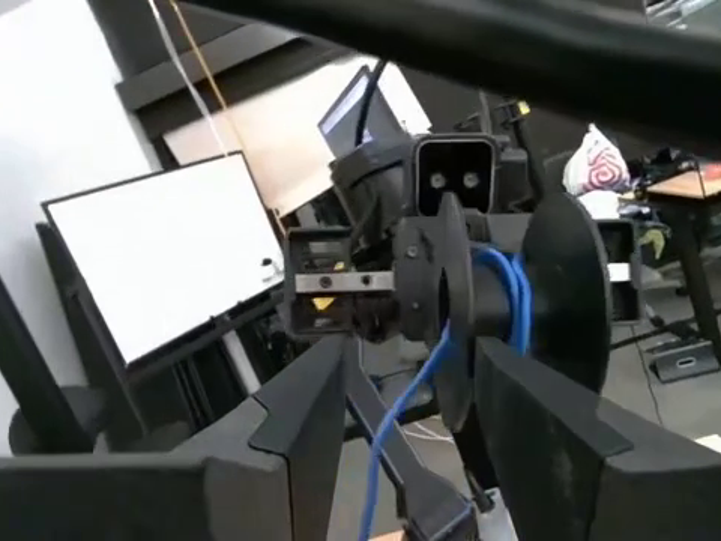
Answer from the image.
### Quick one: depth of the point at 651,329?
2565 mm

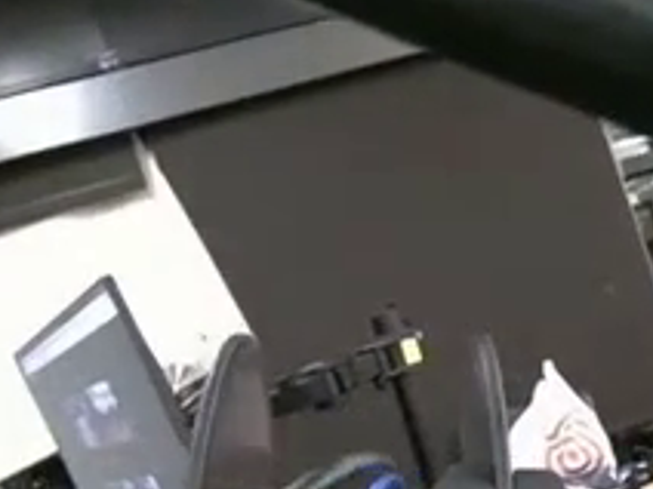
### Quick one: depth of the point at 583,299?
3407 mm

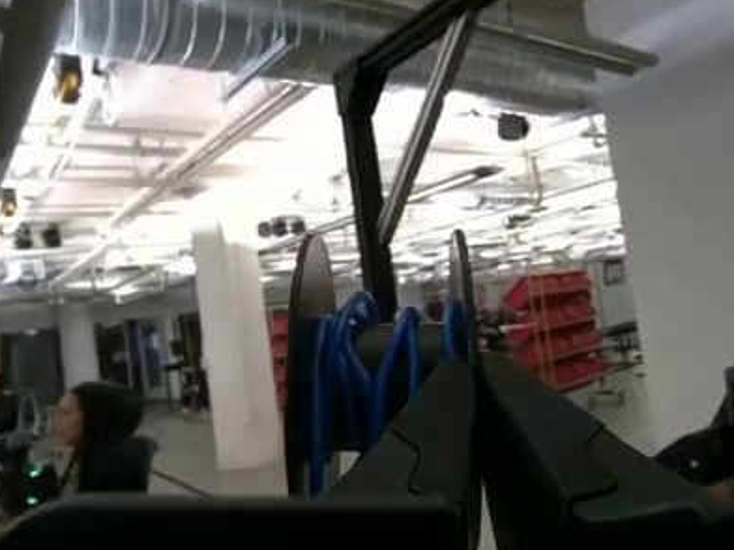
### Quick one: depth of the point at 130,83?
3499 mm

